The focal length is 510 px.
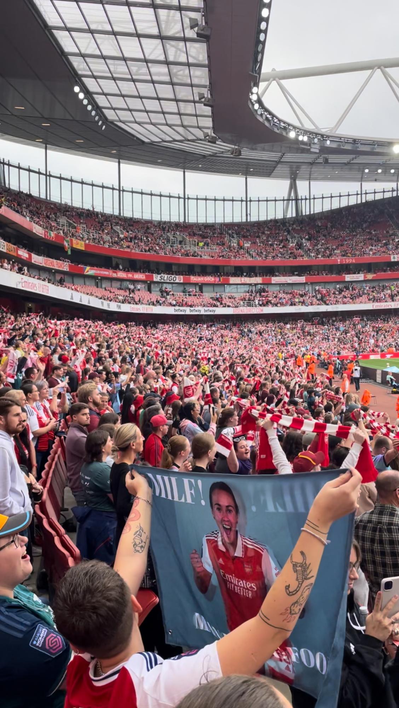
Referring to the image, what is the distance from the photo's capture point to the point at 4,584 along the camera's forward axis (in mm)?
2188

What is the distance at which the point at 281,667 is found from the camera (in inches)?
87.1

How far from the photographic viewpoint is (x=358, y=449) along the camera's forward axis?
3416 millimetres

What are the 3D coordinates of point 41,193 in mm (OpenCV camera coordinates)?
(-20306, -20692, 65250)

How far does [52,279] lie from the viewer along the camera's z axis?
48.9 m

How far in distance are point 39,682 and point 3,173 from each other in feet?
206

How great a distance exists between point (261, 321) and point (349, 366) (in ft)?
108

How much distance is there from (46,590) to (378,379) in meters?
30.4

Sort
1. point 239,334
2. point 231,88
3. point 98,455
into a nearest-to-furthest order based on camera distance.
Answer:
point 98,455 → point 231,88 → point 239,334

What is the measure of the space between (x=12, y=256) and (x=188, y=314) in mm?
24701

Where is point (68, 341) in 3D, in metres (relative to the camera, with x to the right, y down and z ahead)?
(-5.40, -0.50, 20.97)

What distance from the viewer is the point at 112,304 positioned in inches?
1967

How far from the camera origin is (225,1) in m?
19.1

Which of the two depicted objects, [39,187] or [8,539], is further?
[39,187]

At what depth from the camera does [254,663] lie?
1.58 m

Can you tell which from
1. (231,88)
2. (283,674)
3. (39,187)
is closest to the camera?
(283,674)

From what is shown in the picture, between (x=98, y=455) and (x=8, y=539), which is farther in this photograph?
(x=98, y=455)

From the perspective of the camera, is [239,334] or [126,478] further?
[239,334]

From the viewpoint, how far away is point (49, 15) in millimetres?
21906

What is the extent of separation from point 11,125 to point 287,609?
45.6m

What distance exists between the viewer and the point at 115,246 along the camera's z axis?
5725cm

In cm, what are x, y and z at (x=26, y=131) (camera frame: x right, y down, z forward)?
(-1439, -1849, 4219)

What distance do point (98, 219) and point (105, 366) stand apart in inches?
2059
